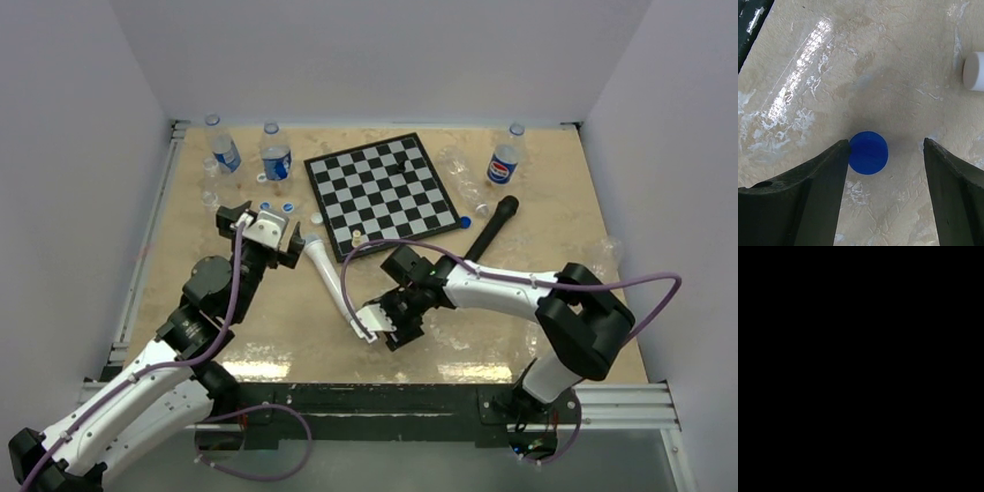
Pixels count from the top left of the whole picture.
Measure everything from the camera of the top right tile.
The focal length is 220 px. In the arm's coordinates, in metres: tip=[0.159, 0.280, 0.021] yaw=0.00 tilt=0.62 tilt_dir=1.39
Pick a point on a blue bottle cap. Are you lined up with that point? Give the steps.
Blue bottle cap: pixel (868, 153)
Going straight down, the gripper lands at: (884, 143)
Offset right in the picture ~ -0.011 m
Offset up in the picture ~ -0.005 m
Picture right, in the arm's axes = (cos(yaw), sin(yaw)) = (cos(0.00), sin(0.00)) = (1.000, 0.000)
Picture up, in the arm's axes = (-sin(yaw), cos(yaw)) = (0.000, 1.000)
Move = offset right * picture right + offset up * picture up = -0.011 * (1.000, 0.000) + (-0.005) * (0.000, 1.000) = (-0.011, -0.005) m
Target = tip + move = (0.159, 0.280) + (-0.011, -0.005) = (0.148, 0.275) m
Distance to move = sqrt((-0.011)**2 + (-0.005)**2) = 0.012 m
Lined up (within 0.02 m)? 0.012 < 0.02, so yes
